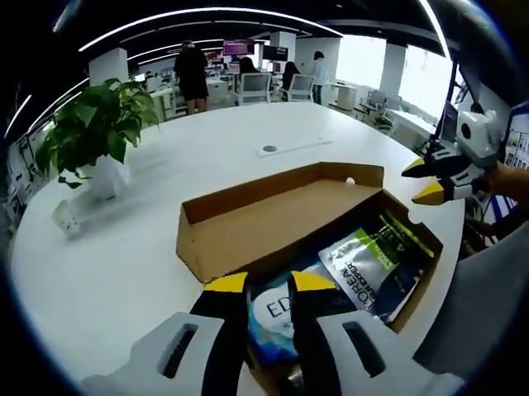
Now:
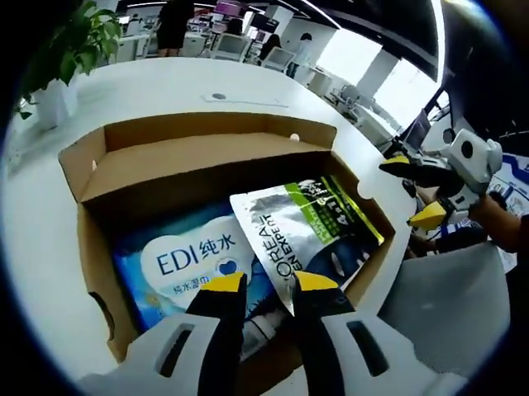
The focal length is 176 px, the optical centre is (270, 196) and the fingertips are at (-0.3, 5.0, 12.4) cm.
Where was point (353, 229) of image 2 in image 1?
[409, 253]
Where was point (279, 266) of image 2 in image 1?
[360, 295]
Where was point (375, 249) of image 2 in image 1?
[428, 264]
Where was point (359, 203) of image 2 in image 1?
[411, 228]
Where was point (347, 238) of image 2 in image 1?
[405, 261]
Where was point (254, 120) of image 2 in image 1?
[311, 170]
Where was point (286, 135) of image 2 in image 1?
[342, 180]
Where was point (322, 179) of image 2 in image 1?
[381, 217]
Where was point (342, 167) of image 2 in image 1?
[394, 201]
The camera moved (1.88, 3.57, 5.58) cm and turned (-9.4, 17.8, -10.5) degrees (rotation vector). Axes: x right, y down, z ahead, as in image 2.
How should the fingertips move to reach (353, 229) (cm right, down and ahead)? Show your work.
Match in image 1: (409, 253)
Lens distortion: too large to triangulate
Depth ≈ 18.5 cm
Right of the camera ≈ 9.6 cm
Down from the camera ≈ 3.8 cm
Offset = (right, down, depth) − fingertips = (9.6, 3.8, 18.5) − (-0.3, 5.0, 12.4) = (9.9, -1.2, 6.1) cm
Between the fingers? no
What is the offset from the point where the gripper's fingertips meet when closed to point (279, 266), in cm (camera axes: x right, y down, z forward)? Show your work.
Match in image 1: (360, 295)
Lens distortion: too large to triangulate
Depth ≈ 12.9 cm
Right of the camera ≈ 0.7 cm
Down from the camera ≈ 5.4 cm
Offset = (right, down, depth) − fingertips = (0.7, 5.4, 12.9) − (-0.3, 5.0, 12.4) = (1.0, 0.4, 0.5) cm
Between the fingers? yes
